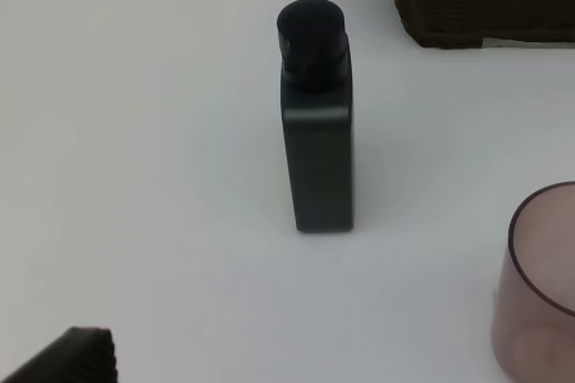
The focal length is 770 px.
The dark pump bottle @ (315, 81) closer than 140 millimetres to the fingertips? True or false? False
